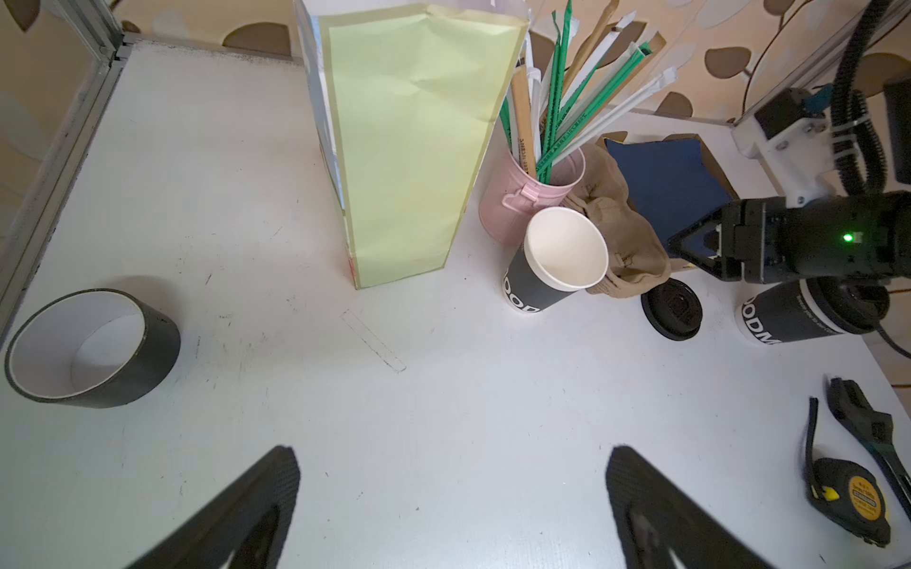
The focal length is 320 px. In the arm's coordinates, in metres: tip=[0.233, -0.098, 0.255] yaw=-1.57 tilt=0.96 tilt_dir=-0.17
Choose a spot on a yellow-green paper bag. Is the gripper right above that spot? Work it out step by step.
Yellow-green paper bag: pixel (419, 64)
Where the gripper would land: (390, 463)
Offset right in the image ≈ -0.019 m (as if seen from straight overhead; perspective puts the point's pixel right of the landing spot)
Offset up in the image ≈ 0.174 m
Image right, in the arm's axes = (cos(yaw), sin(yaw)) = (cos(-1.57), sin(-1.57)) = (0.001, -1.000)
Image up, in the arm's axes = (-sin(yaw), cos(yaw)) = (1.000, 0.001)
Move = offset right × image right + offset up × image up = -0.019 × (0.001, -1.000) + 0.174 × (1.000, 0.001) = (0.174, 0.019) m
New position = tip + move = (0.233, -0.098) + (0.174, 0.019) = (0.407, -0.079) m
Length of the move = √(0.174² + 0.019²) = 0.175 m
Lined up (within 0.02 m)? 0.175 ≥ 0.02, so no
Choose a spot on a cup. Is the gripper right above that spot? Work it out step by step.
Cup: pixel (558, 263)
Where the gripper would land: (390, 463)
Offset right in the image ≈ 0.140 m
Offset up in the image ≈ 0.162 m
Image right, in the arm's axes = (cos(yaw), sin(yaw)) = (cos(-1.57), sin(-1.57)) = (0.001, -1.000)
Image up, in the arm's axes = (-sin(yaw), cos(yaw)) = (1.000, 0.001)
Move = offset right × image right + offset up × image up = 0.140 × (0.001, -1.000) + 0.162 × (1.000, 0.001) = (0.162, -0.140) m
New position = tip + move = (0.233, -0.098) + (0.162, -0.140) = (0.395, -0.238) m
Length of the move = √(0.162² + (-0.140)²) = 0.214 m
Lined up (within 0.02 m)? 0.214 ≥ 0.02, so no
